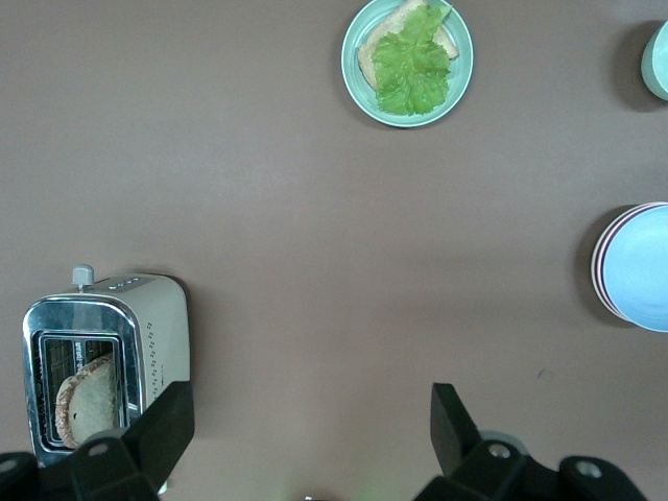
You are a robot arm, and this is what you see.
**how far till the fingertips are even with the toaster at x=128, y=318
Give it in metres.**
0.344 metres

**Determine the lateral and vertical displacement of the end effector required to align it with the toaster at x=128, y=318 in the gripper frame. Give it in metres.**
left by 0.255 metres and down by 0.049 metres

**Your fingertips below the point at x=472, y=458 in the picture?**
no

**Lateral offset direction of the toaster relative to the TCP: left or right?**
left

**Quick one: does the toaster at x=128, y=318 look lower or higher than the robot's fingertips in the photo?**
higher

